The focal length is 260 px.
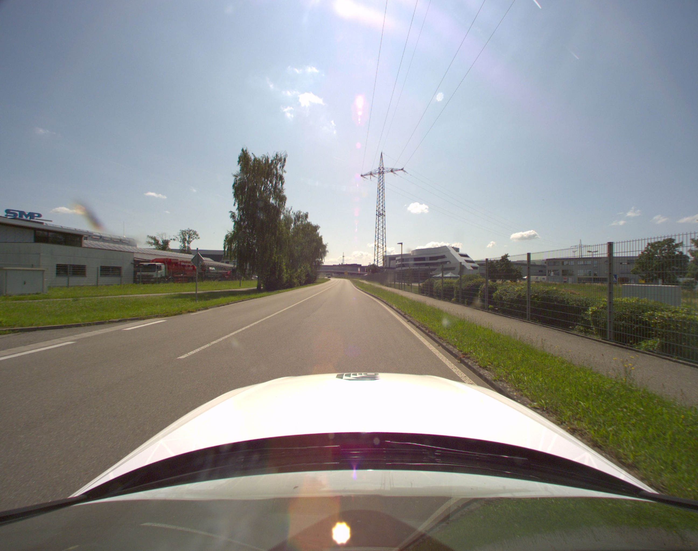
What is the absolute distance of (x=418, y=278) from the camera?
819 inches

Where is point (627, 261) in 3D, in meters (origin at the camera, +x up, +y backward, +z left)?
(0.25, -5.14, -5.38)

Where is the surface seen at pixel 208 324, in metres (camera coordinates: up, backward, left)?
(-1.66, -8.77, 4.89)

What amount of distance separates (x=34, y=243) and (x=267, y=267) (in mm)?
26662

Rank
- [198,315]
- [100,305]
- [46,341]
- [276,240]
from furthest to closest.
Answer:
[276,240] → [100,305] → [198,315] → [46,341]

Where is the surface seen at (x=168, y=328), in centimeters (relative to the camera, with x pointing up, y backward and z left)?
(-168, -821, 582)

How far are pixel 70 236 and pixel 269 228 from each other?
29080 millimetres

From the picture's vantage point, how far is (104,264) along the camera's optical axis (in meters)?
31.0

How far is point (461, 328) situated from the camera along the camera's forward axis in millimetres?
6323

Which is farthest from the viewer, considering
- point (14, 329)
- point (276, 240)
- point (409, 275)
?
point (276, 240)

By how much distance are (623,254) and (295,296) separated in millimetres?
18199

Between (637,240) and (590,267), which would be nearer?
(637,240)

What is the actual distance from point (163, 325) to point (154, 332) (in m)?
1.41

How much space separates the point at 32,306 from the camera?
33.8ft

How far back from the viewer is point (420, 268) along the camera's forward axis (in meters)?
20.3

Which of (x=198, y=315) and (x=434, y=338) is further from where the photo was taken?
(x=198, y=315)

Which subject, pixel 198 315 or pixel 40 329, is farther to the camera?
pixel 198 315

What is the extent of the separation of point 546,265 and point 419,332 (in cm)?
408

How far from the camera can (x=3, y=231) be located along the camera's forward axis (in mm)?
26901

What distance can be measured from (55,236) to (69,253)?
27.4 ft

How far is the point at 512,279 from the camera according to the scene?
8.84 metres

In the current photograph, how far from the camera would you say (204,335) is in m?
7.12

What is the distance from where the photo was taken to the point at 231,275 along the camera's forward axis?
5307 centimetres
